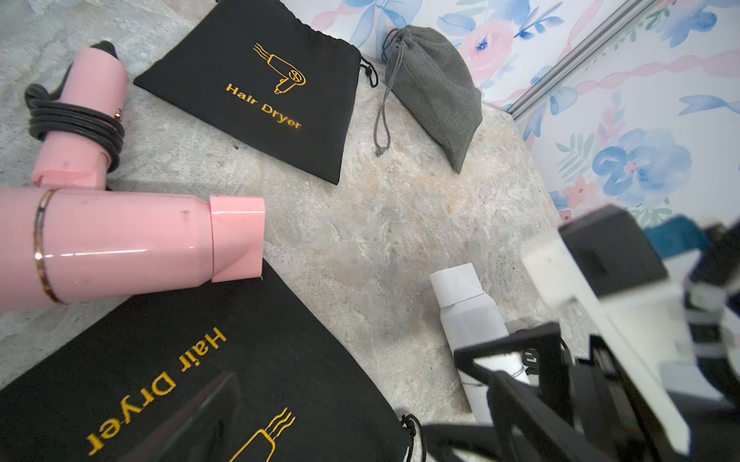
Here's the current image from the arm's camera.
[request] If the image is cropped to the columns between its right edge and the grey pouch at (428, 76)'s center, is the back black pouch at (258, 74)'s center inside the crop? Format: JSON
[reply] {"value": "no"}
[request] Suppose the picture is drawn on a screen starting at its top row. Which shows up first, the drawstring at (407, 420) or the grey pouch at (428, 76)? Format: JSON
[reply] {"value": "the grey pouch"}
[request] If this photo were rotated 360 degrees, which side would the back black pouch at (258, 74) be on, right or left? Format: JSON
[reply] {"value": "left"}
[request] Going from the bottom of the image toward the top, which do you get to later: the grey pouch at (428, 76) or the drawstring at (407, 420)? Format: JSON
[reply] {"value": "the grey pouch"}
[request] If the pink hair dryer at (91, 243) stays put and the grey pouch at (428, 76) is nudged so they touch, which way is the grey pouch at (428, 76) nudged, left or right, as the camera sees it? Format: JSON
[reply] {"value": "left"}
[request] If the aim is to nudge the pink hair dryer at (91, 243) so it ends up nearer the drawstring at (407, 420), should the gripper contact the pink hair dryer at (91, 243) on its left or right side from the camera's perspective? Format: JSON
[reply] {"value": "left"}
